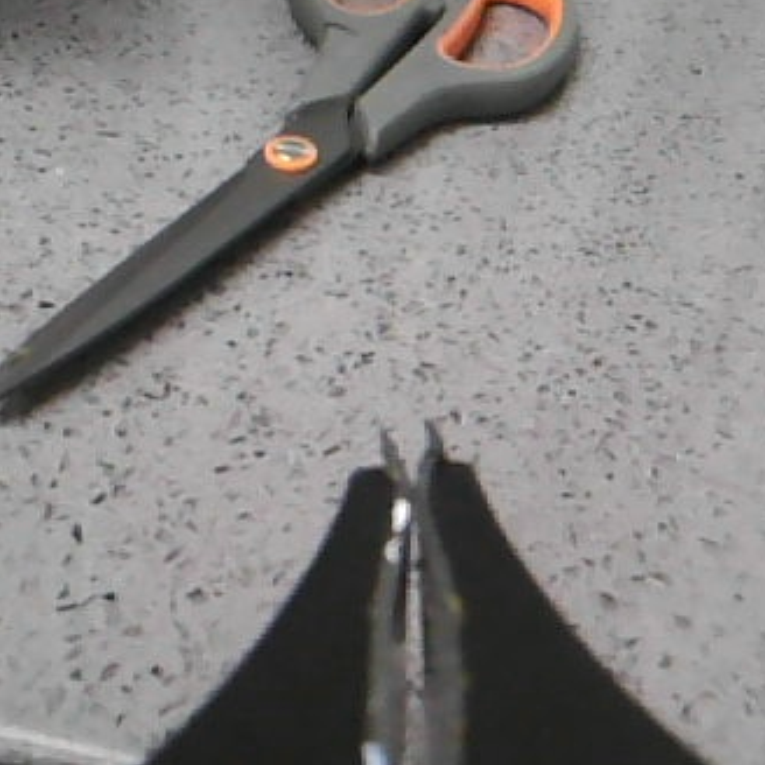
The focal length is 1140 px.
In the wrist camera image, pointing straight at the scissors @ column 402, row 68 requires the gripper to move up.
